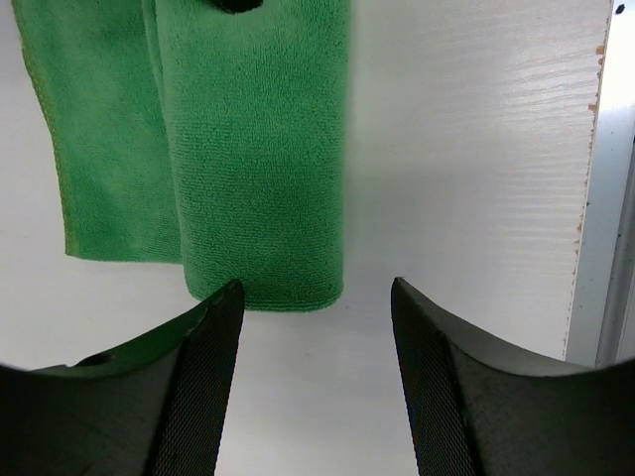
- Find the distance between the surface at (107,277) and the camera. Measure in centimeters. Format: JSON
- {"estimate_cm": 25.3}
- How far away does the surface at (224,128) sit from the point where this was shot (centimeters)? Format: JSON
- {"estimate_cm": 14.4}
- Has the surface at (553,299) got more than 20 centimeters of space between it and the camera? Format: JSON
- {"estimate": false}
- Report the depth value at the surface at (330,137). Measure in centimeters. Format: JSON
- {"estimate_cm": 14.6}
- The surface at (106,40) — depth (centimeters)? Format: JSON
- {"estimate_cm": 16.9}
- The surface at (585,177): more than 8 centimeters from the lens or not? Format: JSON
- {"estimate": true}
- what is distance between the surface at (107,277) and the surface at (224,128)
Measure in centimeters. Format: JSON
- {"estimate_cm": 16.4}
